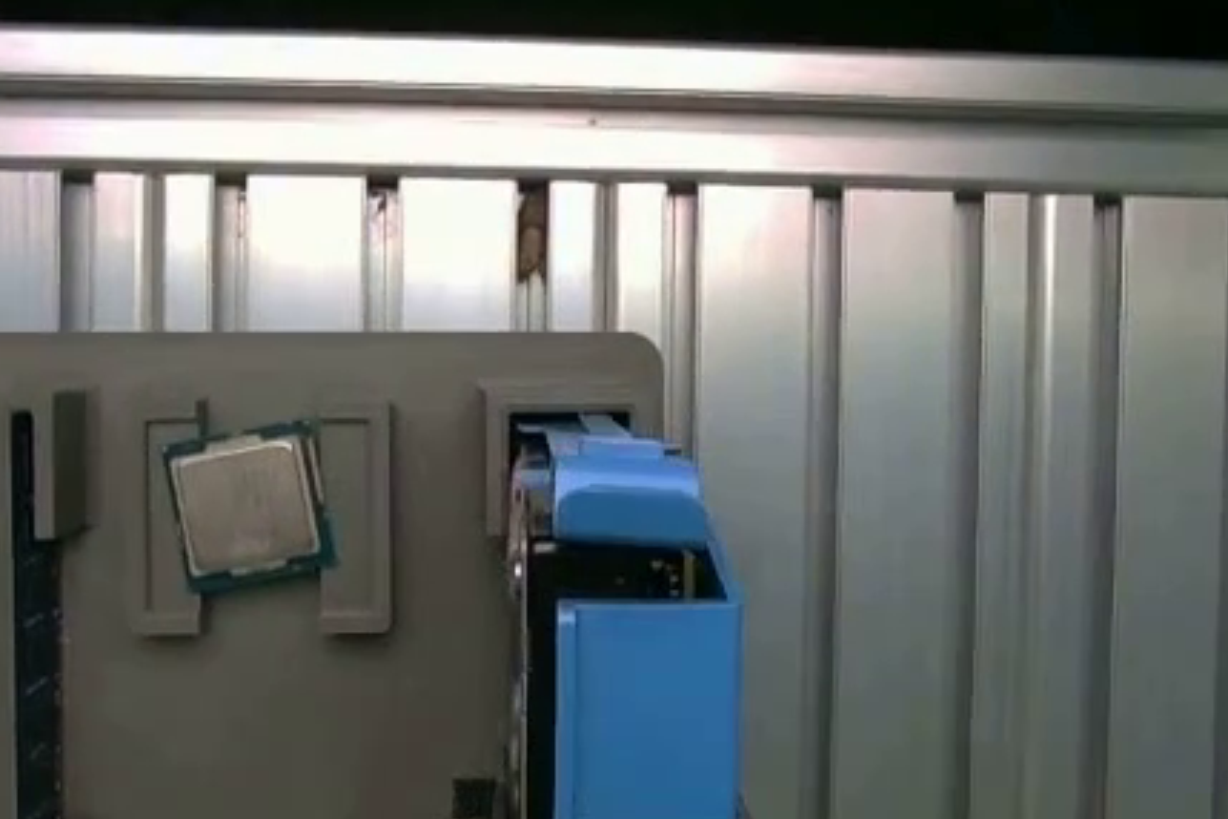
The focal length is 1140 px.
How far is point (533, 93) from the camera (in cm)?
30.1
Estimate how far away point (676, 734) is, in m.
0.12
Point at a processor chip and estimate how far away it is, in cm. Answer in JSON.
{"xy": [247, 488], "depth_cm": 27.7}
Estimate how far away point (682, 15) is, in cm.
110.1
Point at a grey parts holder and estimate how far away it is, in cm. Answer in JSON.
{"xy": [253, 748], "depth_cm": 29.1}
